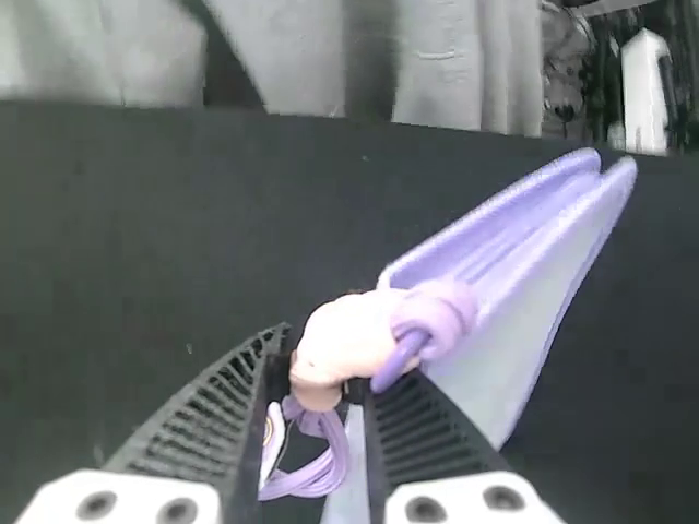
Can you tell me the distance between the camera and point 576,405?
0.310 meters

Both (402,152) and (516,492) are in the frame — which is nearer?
(516,492)

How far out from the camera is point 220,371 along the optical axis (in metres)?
0.113

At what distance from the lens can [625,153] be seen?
37.2 centimetres

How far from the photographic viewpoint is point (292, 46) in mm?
573

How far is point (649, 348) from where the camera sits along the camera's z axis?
0.317 metres

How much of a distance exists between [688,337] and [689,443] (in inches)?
2.57

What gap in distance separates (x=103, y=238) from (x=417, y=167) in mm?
260

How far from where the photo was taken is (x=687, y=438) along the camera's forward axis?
0.967 feet

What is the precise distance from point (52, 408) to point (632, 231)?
42.7 cm

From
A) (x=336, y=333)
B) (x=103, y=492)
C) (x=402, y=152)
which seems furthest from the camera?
(x=402, y=152)

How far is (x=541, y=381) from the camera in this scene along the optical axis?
31.9 centimetres

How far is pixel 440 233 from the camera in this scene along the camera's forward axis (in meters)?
0.367

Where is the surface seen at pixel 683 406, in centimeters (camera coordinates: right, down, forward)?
(20.7, 9.1, 30.2)

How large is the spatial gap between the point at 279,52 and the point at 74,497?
57.8 cm

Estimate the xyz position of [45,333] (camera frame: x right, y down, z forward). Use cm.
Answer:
(-22.6, 5.8, 37.7)

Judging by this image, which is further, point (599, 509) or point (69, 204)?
point (69, 204)

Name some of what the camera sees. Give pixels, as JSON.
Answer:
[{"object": "pouch", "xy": [513, 272]}]
